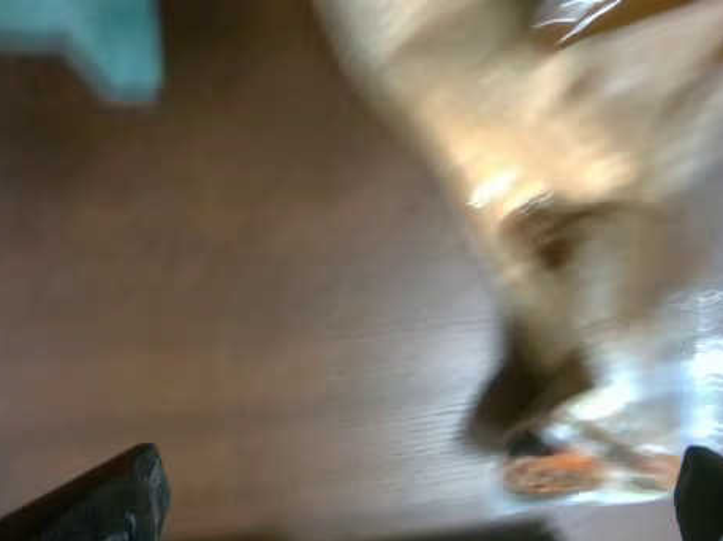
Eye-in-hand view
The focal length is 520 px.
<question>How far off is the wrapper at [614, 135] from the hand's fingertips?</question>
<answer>It's 12.9 cm.</answer>
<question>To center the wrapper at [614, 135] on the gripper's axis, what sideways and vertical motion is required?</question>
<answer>Go 6.3 cm to the right and 4.5 cm up.</answer>
